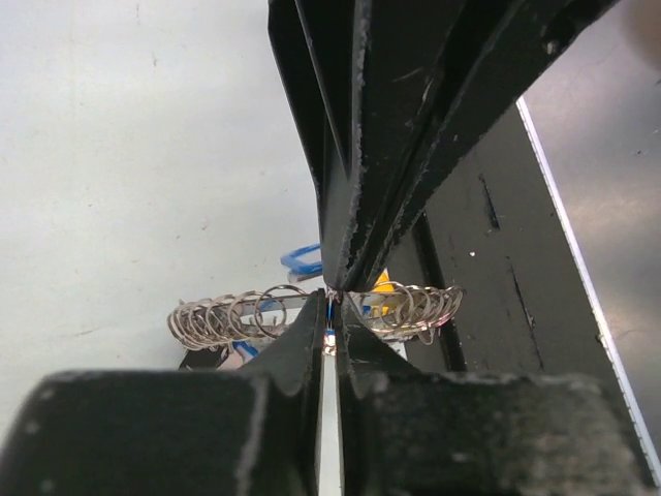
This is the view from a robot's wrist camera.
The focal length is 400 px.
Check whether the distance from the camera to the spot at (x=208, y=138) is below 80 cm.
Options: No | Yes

Yes

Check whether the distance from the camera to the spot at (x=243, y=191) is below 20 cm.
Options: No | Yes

No

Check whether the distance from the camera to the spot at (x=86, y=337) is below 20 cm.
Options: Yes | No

No

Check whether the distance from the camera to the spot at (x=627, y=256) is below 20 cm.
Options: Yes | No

No

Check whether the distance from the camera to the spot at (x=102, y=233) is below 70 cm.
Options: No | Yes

Yes

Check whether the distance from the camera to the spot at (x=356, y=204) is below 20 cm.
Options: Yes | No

Yes

